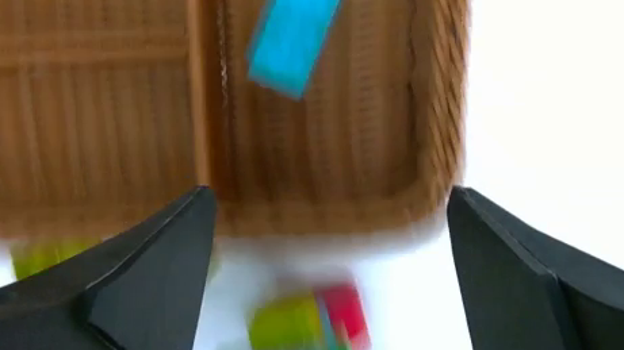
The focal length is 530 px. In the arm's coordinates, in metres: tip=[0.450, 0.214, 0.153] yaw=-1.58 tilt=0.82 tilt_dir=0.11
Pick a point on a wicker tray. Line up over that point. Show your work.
Wicker tray: pixel (64, 107)
Spot straight below the gripper: (367, 145)
Gap right in the image ≈ -0.184 m
Gap up in the image ≈ 0.022 m
Image right, in the arm's axes = (cos(yaw), sin(yaw)) = (cos(-1.58), sin(-1.58)) = (-0.009, -1.000)
Image up, in the arm's axes = (-sin(yaw), cos(yaw)) = (1.000, -0.009)
Move = gap right × image right + gap up × image up = -0.184 × (-0.009, -1.000) + 0.022 × (1.000, -0.009) = (0.024, 0.184) m
Target = tip + move = (0.450, 0.214) + (0.024, 0.184) = (0.474, 0.398) m
Length of the move = √(0.024² + 0.184²) = 0.186 m
Lined up before moving (within 0.02 m)? 0.186 ≥ 0.02, so no
